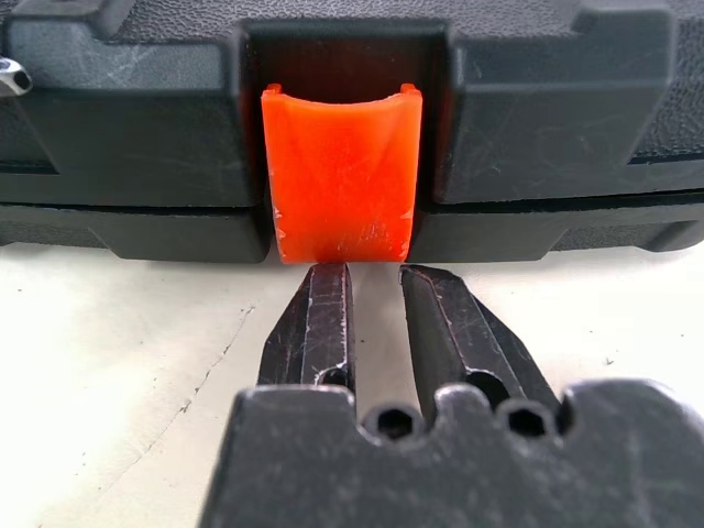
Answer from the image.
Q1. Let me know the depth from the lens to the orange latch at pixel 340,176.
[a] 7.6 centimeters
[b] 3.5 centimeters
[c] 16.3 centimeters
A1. [a]

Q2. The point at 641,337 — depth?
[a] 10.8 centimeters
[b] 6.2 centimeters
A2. [a]

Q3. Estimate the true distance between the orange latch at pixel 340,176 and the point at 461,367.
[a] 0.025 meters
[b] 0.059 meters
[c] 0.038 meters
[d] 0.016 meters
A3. [c]

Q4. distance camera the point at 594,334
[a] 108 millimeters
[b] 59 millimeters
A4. [a]

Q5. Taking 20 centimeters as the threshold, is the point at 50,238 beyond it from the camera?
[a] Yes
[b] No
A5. [b]

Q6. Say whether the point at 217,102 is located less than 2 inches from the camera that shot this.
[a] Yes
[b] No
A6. [b]

